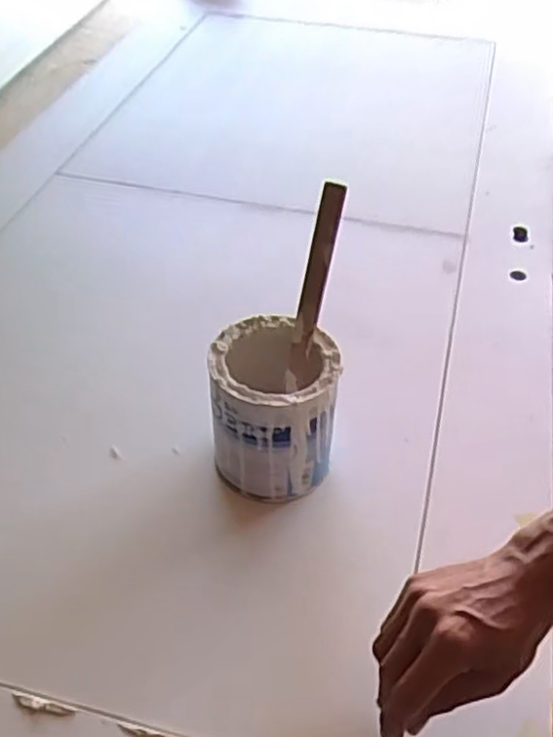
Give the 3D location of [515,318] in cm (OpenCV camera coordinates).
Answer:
(29.3, -6.1, 88.2)

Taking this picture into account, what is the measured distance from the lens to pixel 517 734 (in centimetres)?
51.1

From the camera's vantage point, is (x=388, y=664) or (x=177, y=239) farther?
(x=177, y=239)

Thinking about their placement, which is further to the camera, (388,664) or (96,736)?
(96,736)

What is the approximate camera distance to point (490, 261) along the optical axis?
93.7cm

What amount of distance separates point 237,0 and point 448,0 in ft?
3.428

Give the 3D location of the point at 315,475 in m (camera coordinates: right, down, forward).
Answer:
(0.035, 0.097, 0.644)

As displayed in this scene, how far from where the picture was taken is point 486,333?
34.96 inches

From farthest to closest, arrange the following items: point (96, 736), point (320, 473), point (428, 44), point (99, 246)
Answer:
point (428, 44), point (99, 246), point (320, 473), point (96, 736)

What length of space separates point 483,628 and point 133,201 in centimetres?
77.8

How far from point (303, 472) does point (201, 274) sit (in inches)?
21.17

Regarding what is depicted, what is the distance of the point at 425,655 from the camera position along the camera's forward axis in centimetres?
44.0

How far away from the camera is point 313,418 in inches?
23.12

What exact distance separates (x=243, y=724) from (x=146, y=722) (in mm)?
70

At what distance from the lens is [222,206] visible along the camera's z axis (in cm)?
103.0

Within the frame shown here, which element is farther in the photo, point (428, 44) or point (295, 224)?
point (428, 44)

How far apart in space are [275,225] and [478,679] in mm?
727

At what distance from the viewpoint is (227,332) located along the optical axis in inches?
24.47

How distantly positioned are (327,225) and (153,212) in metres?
0.508

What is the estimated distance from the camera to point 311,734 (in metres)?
0.501

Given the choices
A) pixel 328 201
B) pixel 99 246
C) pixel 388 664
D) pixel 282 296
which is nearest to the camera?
pixel 388 664

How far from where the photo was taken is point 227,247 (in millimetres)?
1077

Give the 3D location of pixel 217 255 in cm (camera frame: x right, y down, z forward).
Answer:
(-8.9, -16.9, 108.0)
